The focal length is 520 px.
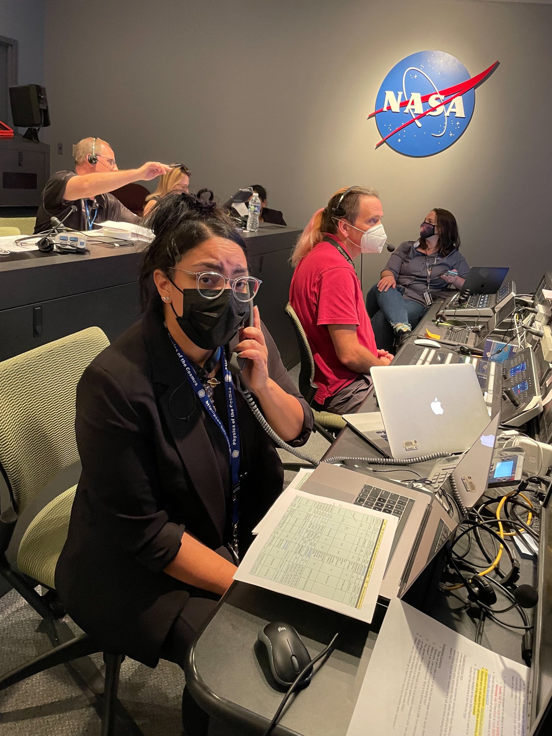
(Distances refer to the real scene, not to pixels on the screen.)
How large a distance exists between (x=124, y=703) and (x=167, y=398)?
3.21 ft

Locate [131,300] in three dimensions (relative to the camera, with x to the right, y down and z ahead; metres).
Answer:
(-0.68, -0.31, 2.44)

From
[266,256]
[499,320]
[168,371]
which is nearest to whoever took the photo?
[168,371]

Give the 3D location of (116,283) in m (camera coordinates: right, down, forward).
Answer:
(-0.71, -0.38, 2.30)

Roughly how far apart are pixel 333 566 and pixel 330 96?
502 cm

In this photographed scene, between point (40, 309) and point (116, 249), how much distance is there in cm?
59

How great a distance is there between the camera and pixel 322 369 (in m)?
2.19

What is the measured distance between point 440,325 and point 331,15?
11.4ft

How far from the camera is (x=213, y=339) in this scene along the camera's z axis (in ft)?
3.74

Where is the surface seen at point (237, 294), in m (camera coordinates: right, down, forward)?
(-0.09, -0.16, 1.16)

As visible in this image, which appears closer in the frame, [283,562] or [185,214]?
[283,562]

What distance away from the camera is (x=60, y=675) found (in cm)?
153

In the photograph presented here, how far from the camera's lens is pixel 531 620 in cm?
95

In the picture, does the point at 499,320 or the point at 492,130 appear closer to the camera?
the point at 499,320

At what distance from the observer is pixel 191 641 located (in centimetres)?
105

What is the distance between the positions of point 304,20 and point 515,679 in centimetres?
547

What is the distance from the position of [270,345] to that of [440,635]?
794 mm

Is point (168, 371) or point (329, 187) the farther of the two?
point (329, 187)

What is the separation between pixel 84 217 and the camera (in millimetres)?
3045

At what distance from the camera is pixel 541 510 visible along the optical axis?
1.21 m

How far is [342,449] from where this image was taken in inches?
56.6

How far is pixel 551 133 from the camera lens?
4.65m

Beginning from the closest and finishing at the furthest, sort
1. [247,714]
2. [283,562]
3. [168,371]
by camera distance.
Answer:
[247,714], [283,562], [168,371]
